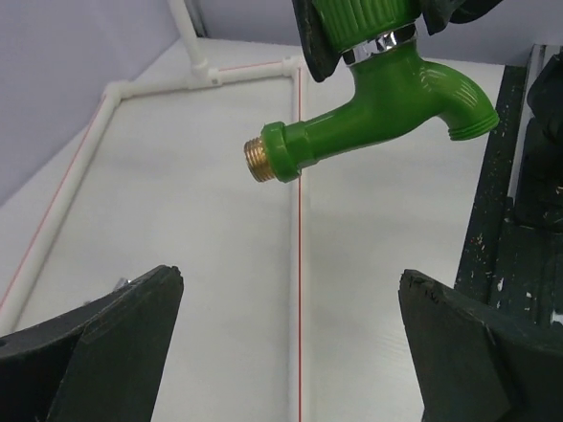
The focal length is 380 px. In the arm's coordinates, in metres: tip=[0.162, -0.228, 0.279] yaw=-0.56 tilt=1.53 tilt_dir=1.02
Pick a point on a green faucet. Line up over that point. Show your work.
Green faucet: at (373, 105)
Going straight down, the gripper lands at: (336, 418)
Gap right in the picture ≈ 0.040 m
Gap up in the picture ≈ 0.055 m
Picture right, in the arm's axes = (cos(yaw), sin(yaw)) = (cos(-0.56), sin(-0.56)) = (0.847, -0.531)
Picture up, in the arm's axes = (-sin(yaw), cos(yaw)) = (0.531, 0.847)
Move = gap right * picture right + gap up * picture up = 0.040 * (0.847, -0.531) + 0.055 * (0.531, 0.847) = (0.063, 0.025) m
Target = tip + move = (0.162, -0.228) + (0.063, 0.025) = (0.225, -0.203) m
Length of the move = sqrt(0.063^2 + 0.025^2) = 0.068 m
Lined up before moving (within 0.02 m)? 0.068 >= 0.02, so no
